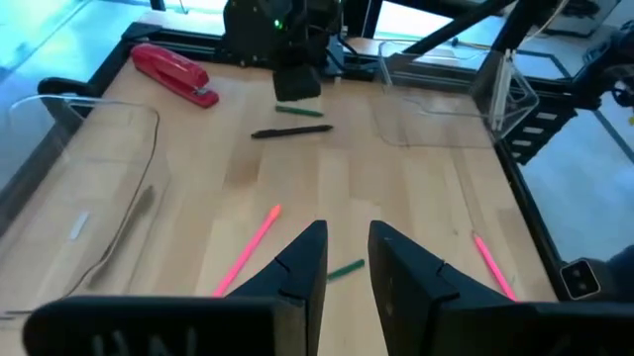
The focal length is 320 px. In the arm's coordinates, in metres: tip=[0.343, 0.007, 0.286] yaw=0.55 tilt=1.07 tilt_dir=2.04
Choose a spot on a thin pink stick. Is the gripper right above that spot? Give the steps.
Thin pink stick: at (273, 213)
Going straight down, the gripper lands: below the image
Offset right in the image ≈ -0.038 m
Offset up in the image ≈ 0.204 m
Image right, in the arm's axes = (cos(yaw), sin(yaw)) = (cos(0.55), sin(0.55)) = (0.853, 0.523)
Image up, in the arm's axes = (-sin(yaw), cos(yaw)) = (-0.523, 0.853)
Move = offset right × image right + offset up × image up = -0.038 × (0.853, 0.523) + 0.204 × (-0.523, 0.853) = (-0.139, 0.154) m
Goal = tip + move = (0.343, 0.007) + (-0.139, 0.154) = (0.204, 0.161) m
Length of the move = √((-0.139)² + 0.154²) = 0.207 m
Lined up (within 0.02 m)? 0.207 ≥ 0.02, so no
